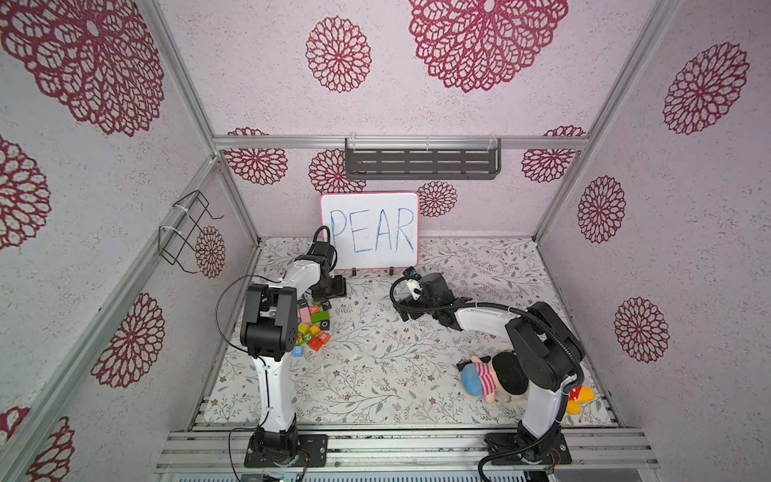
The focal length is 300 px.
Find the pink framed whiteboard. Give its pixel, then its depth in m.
(366, 231), 1.070 m
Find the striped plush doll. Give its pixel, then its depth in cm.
(498, 377), 80.6 cm
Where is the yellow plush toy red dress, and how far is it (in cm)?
(578, 395), 79.4 cm
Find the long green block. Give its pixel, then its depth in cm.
(316, 318), 99.5 cm
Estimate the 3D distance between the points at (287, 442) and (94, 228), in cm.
58.7
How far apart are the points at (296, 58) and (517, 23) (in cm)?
56.1
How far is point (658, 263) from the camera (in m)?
0.744
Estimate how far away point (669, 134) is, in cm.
70.5
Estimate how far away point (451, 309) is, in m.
0.719
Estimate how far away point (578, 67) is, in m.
0.808
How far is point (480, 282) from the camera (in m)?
1.105
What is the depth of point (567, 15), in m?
0.722
